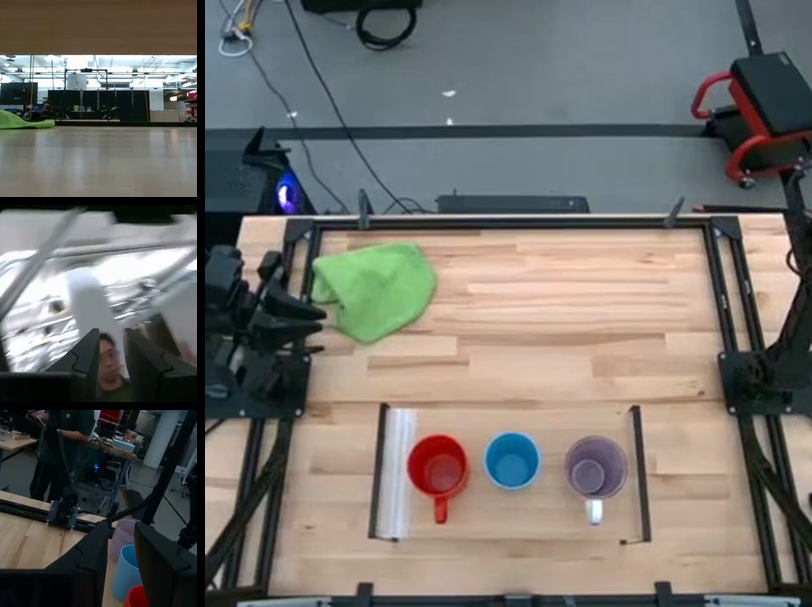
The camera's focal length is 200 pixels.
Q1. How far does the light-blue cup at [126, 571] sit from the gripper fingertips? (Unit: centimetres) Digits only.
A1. 29.9

